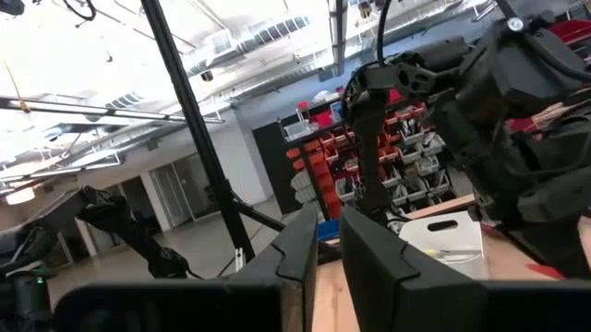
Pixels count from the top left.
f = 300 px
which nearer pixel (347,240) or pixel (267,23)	pixel (347,240)
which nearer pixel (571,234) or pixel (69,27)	pixel (571,234)
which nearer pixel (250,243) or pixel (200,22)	pixel (250,243)
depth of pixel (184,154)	16.7 ft
